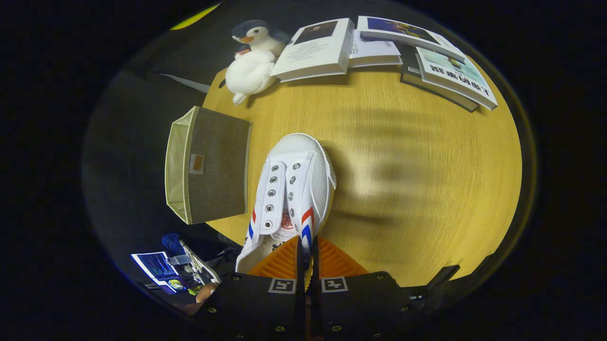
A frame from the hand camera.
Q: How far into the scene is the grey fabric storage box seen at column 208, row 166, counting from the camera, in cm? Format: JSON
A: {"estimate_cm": 26.9}
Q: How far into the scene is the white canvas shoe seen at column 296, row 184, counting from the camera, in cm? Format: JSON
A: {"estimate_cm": 14.7}
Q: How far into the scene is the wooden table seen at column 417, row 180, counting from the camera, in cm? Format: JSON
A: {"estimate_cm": 20.9}
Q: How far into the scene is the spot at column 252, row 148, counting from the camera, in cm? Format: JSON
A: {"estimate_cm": 37.3}
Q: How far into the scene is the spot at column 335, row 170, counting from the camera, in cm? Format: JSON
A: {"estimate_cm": 27.6}
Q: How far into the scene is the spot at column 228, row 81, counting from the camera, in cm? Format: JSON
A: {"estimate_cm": 29.1}
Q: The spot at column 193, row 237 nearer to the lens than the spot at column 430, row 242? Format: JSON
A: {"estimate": false}
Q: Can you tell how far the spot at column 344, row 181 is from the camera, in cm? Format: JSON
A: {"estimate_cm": 26.8}
